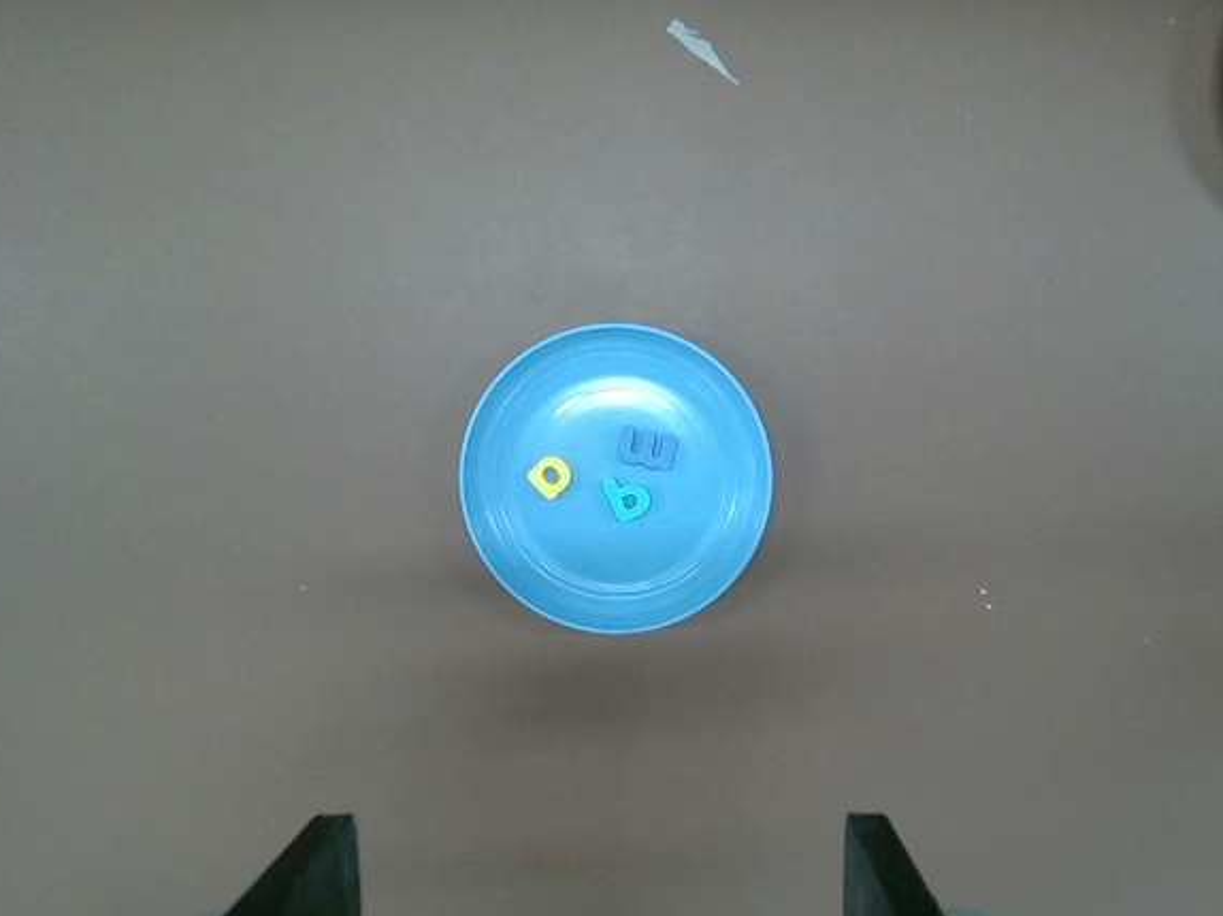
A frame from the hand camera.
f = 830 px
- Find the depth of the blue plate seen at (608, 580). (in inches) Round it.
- 22in
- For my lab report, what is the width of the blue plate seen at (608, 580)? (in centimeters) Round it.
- 20cm
